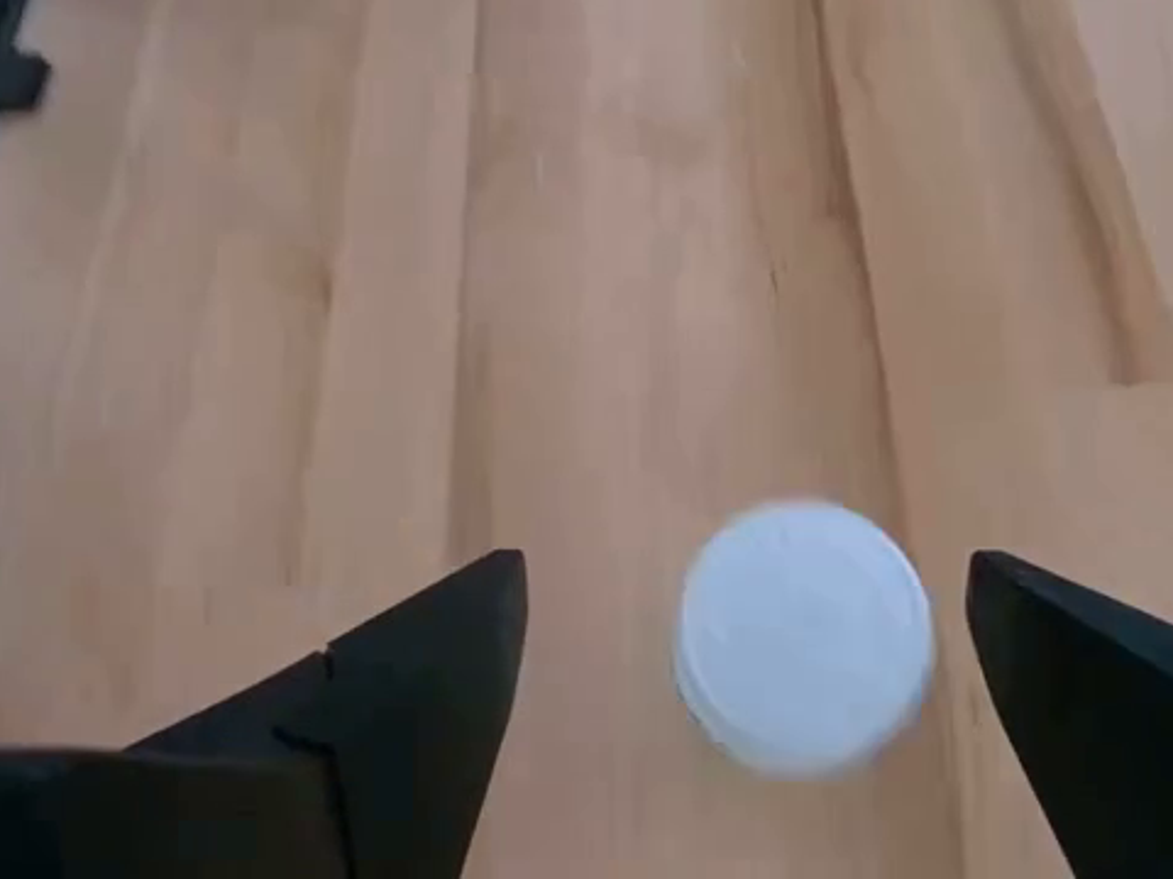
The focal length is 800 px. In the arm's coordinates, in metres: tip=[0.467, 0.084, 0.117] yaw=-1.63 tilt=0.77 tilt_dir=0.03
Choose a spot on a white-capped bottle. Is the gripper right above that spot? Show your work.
White-capped bottle: at (802, 638)
Spot straight below the gripper: (754, 619)
Gap right in the picture ≈ 0.008 m
Gap up in the picture ≈ -0.004 m
Picture right, in the arm's axes = (cos(yaw), sin(yaw)) = (cos(-1.63), sin(-1.63)) = (-0.059, -0.998)
Picture up, in the arm's axes = (-sin(yaw), cos(yaw)) = (0.998, -0.059)
Move = gap right * picture right + gap up * picture up = 0.008 * (-0.059, -0.998) + (-0.004) * (0.998, -0.059) = (-0.004, -0.008) m
Target = tip + move = (0.467, 0.084) + (-0.004, -0.008) = (0.463, 0.076) m
Distance to move = sqrt((-0.004)^2 + (-0.008)^2) = 0.009 m
Lined up (within 0.02 m)? 0.009 < 0.02, so yes
